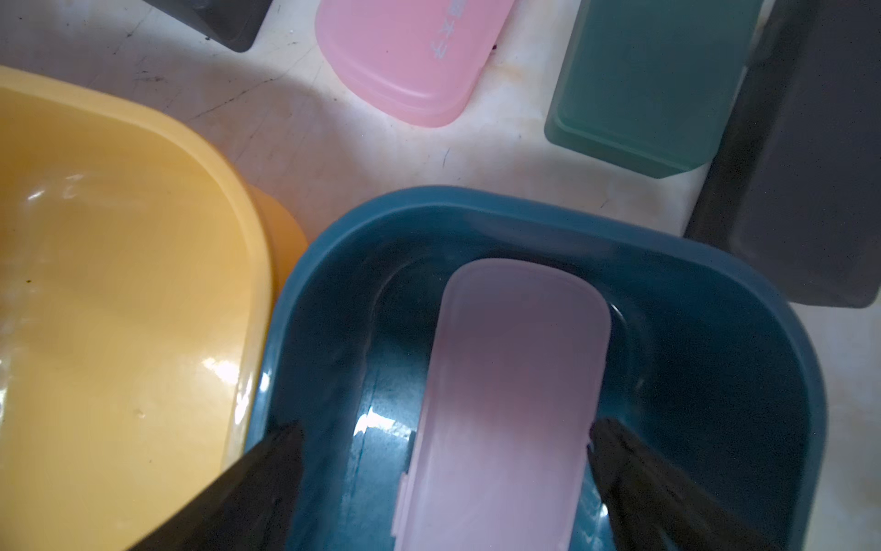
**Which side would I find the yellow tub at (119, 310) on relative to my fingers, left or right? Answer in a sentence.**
In the photo, the yellow tub at (119, 310) is found to the left of the gripper.

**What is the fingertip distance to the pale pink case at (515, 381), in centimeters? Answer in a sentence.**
The pale pink case at (515, 381) is located 5 centimeters from the end effector's fingertips.

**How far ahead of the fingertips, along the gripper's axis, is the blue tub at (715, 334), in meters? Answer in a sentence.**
The axial distance from the jaws to the blue tub at (715, 334) is 0.03 meters.

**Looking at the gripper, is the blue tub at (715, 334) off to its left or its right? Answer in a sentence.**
With respect to the fingers, the blue tub at (715, 334) is located on the right.

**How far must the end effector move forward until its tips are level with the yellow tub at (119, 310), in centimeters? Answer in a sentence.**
Depth-wise, along the approach, the yellow tub at (119, 310) lies in front of the fingers by 7 centimeters.

